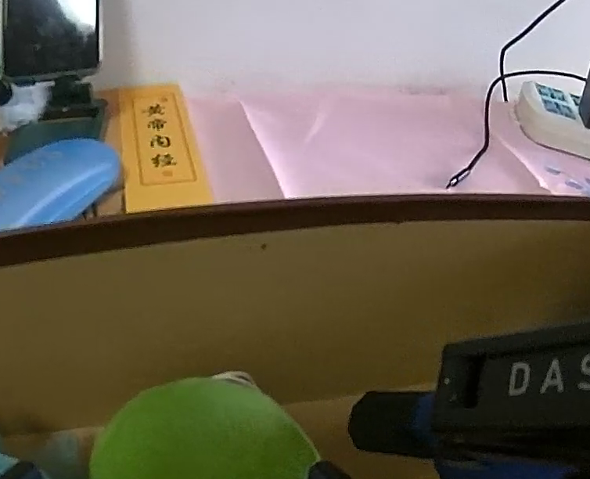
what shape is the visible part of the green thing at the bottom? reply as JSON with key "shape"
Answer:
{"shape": "rounded dome"}
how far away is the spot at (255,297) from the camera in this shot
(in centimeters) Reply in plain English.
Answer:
The scene depth at the spot at (255,297) is 20.8 cm.
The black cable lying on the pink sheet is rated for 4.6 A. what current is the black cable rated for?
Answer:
The black cable is rated for 4.6 A.
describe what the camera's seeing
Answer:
A tan surface with a dark brown rim has a rounded green object and a black gripper part in front of it, with a yellow book, a blue object, pink sheeting and a black cable behind.
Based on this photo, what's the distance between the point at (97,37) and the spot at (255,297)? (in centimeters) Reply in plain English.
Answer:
The 3D distance between the point at (97,37) and the spot at (255,297) comes to 28.6 cm.
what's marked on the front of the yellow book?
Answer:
It has black Chinese characters running vertically inside a thin rectangular border.
